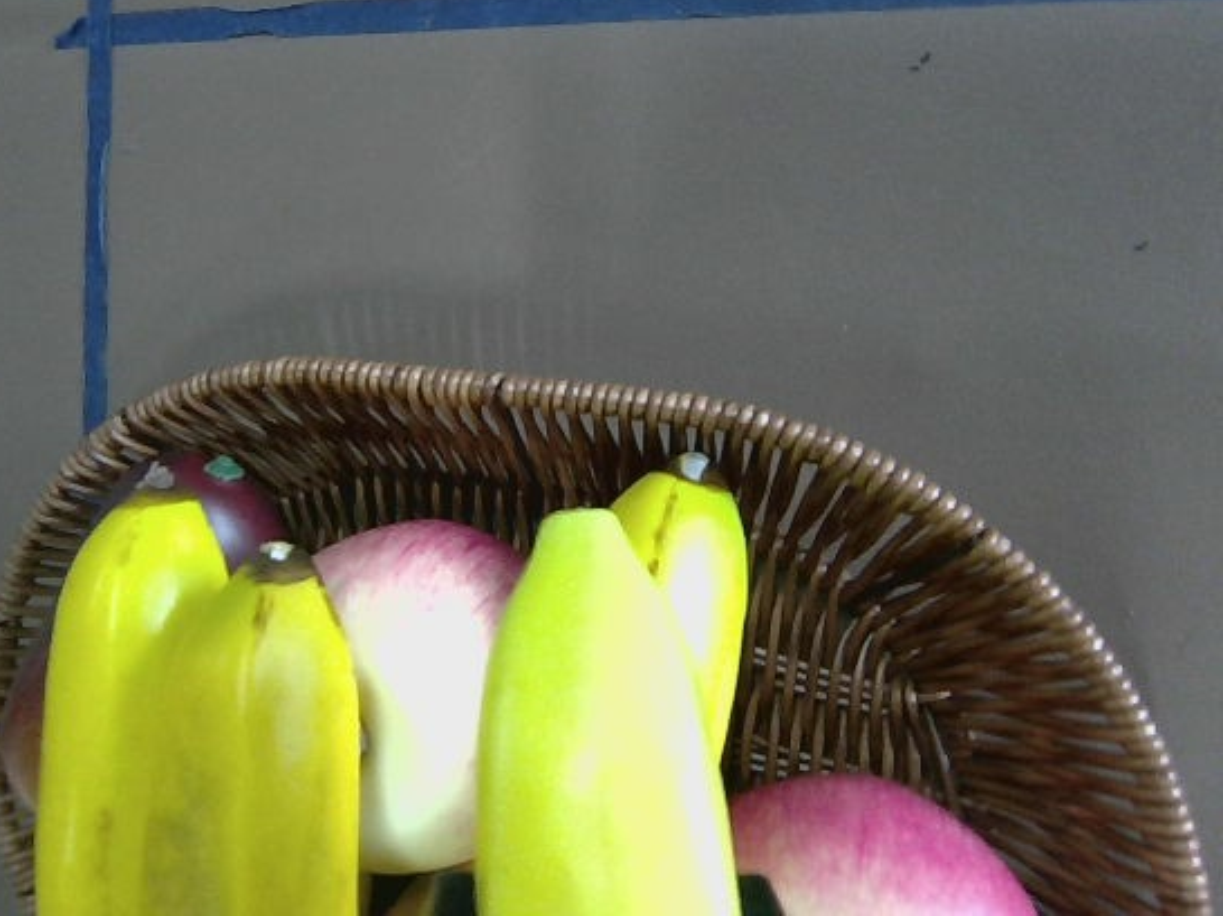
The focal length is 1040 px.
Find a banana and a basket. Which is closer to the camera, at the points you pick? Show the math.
Banana: pixel (599, 776), depth ≈ 13.7 cm
Basket: pixel (917, 657), depth ≈ 24.5 cm
Comparison: 13.7 < 24.5
Closer: banana
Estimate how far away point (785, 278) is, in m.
0.263
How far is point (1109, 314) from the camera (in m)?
0.239
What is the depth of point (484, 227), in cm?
28.9
